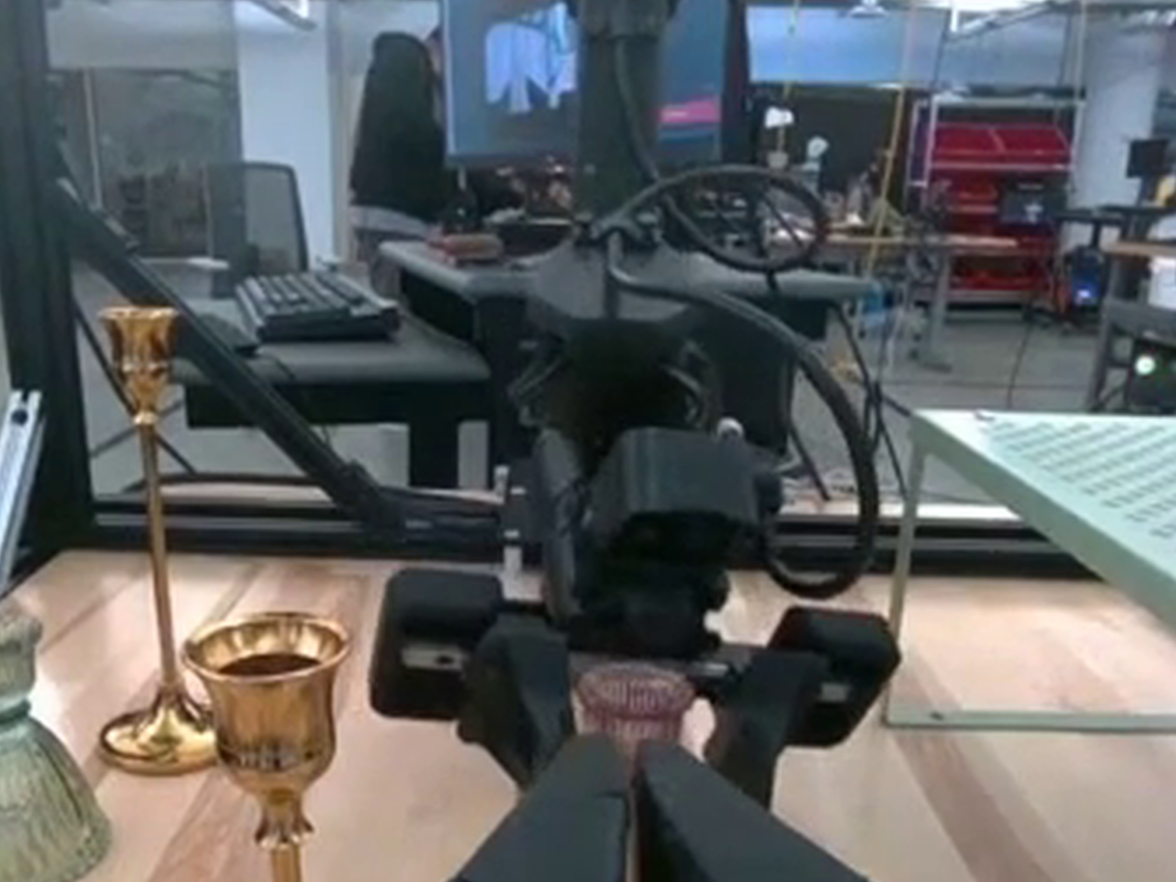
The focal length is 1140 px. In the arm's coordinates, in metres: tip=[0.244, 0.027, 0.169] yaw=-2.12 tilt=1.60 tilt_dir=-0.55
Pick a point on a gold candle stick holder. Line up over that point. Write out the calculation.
Gold candle stick holder: at (155, 740)
Spot straight below the gripper: below the image
Offset right in the image ≈ -0.170 m
Offset up in the image ≈ 0.352 m
Image right, in the arm's axes = (cos(yaw), sin(yaw)) = (cos(-2.12), sin(-2.12)) = (-0.522, -0.853)
Image up, in the arm's axes = (-sin(yaw), cos(yaw)) = (0.853, -0.522)
Move = offset right × image right + offset up × image up = -0.170 × (-0.522, -0.853) + 0.352 × (0.853, -0.522) = (0.389, -0.039) m
Target = tip + move = (0.244, 0.027) + (0.389, -0.039) = (0.633, -0.012) m
Length of the move = √(0.389² + (-0.039)²) = 0.391 m
Lined up to begin with (within 0.02 m)? 0.391 ≥ 0.02, so no
